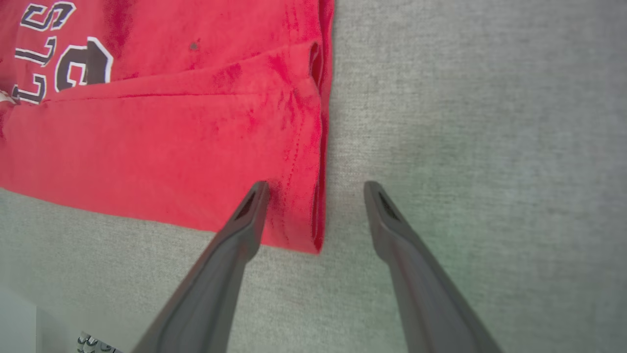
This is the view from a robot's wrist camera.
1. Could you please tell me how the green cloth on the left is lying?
The cloth on the left is actually red rather than green, and it is lying folded on the grey surface.
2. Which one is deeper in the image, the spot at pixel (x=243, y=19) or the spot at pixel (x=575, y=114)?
Looks like the spot at pixel (x=243, y=19).
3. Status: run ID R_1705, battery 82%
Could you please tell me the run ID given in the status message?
The run ID is R_1705.
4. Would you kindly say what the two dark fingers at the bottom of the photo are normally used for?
They are normally used for gripping and picking up objects.
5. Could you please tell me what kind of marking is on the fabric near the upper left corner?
It has white characters with dark outlines or shading printed on it.
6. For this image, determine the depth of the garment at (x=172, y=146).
Estimated at 0.140 meters.
